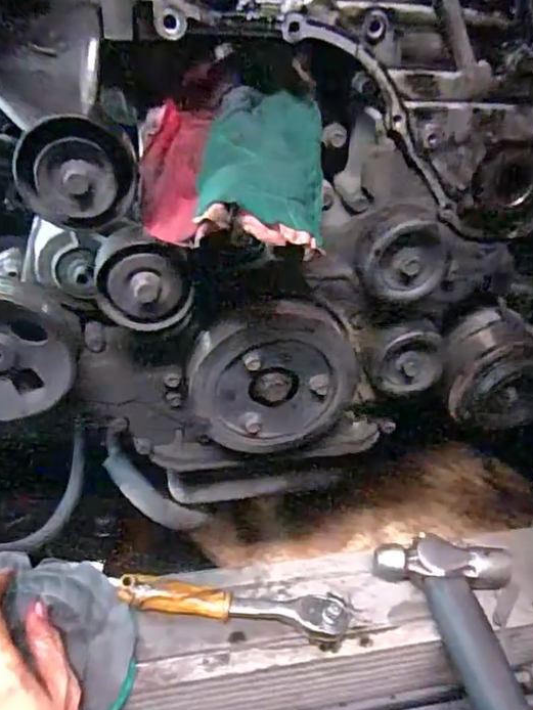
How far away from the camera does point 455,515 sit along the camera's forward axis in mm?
1078

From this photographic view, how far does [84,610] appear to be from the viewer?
1.501 feet

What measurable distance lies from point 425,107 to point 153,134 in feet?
0.680

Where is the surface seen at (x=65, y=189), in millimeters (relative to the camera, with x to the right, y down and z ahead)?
(-131, -107, 414)

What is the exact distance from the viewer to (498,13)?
45.7 centimetres

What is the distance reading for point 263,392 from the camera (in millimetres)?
554

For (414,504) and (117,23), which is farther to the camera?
(414,504)

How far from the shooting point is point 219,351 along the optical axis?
0.522 meters

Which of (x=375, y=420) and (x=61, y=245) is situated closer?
(x=61, y=245)

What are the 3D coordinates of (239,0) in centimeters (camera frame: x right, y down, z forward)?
(-1.7, -23.2, 42.3)

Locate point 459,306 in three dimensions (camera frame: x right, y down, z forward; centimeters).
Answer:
(18.5, -4.5, 58.5)

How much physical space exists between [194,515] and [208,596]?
23.6 cm

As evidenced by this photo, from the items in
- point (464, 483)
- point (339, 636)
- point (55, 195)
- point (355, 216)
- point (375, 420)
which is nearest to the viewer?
point (55, 195)

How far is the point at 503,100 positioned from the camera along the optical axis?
1.608ft

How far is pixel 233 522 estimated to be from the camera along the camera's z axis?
96.4cm

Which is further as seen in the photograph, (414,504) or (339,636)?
(414,504)

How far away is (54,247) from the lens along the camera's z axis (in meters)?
0.497

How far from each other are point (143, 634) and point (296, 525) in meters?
0.567

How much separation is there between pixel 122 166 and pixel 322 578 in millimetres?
359

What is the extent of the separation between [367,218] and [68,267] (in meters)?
0.246

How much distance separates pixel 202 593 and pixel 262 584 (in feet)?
0.186

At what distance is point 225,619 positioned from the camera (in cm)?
46.1

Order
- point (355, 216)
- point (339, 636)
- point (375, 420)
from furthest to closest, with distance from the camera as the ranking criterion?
point (375, 420), point (355, 216), point (339, 636)
